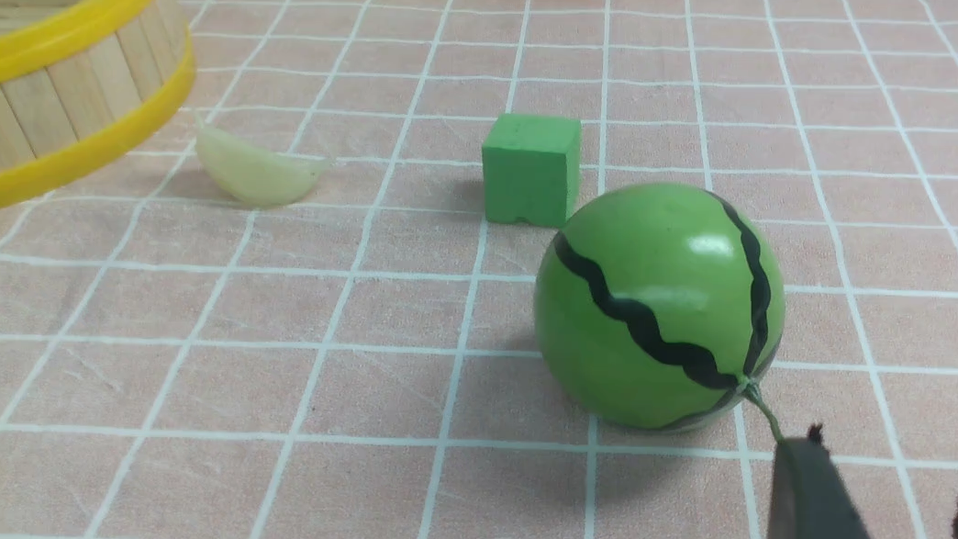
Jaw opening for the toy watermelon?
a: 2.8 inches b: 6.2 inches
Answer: a: 2.8 inches
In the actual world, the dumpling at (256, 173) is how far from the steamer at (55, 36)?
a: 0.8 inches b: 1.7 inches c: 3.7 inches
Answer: c: 3.7 inches
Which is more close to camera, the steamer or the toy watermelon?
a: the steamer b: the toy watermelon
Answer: b: the toy watermelon
